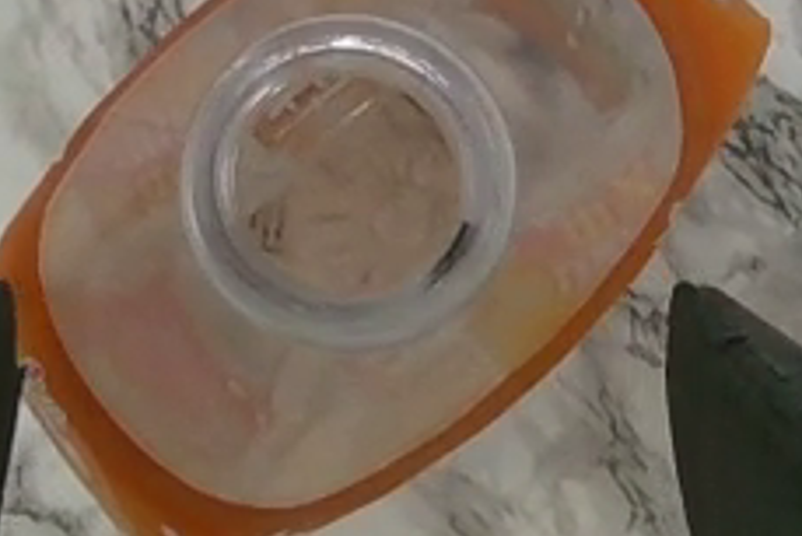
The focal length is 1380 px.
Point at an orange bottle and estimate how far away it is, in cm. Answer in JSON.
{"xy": [355, 208], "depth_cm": 12.4}
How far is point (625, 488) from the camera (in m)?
0.301
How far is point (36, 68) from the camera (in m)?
0.315
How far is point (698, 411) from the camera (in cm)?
13.4
